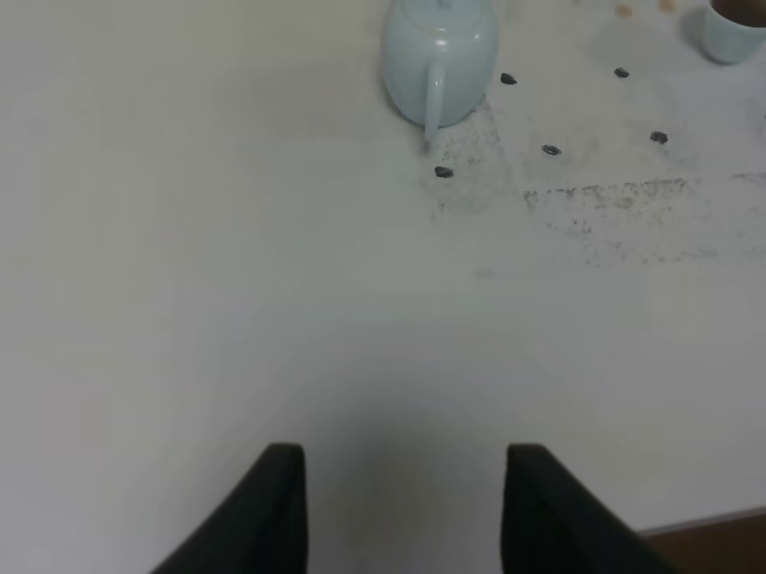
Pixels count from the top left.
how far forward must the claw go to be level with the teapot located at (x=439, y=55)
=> 12.5 in.
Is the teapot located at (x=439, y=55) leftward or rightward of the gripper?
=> Right.
